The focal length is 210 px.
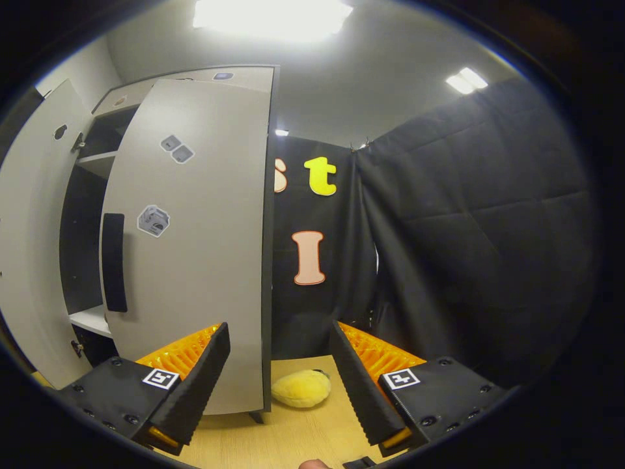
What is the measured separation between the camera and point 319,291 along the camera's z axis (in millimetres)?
1040

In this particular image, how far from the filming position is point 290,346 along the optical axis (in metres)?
0.94

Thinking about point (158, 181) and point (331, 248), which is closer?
point (158, 181)

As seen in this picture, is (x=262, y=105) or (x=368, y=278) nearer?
(x=262, y=105)

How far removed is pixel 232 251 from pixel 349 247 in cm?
88.4

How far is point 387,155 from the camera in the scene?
0.98 m

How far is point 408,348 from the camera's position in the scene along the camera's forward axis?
724mm

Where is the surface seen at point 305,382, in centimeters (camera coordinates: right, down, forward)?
(0.0, 49.3, 47.1)

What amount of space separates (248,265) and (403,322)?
825 millimetres

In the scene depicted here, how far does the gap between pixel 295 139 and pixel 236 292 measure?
1.11 metres

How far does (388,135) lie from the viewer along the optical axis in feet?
3.15

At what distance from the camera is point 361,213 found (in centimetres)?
111.9

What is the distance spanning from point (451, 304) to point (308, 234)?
30.05 inches

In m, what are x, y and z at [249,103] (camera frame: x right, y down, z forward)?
(-0.109, -0.293, 0.316)

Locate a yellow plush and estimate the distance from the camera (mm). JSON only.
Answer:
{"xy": [301, 389], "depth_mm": 439}

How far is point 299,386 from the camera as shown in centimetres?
44.9

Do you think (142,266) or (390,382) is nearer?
(390,382)

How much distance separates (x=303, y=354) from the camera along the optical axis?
95.3cm
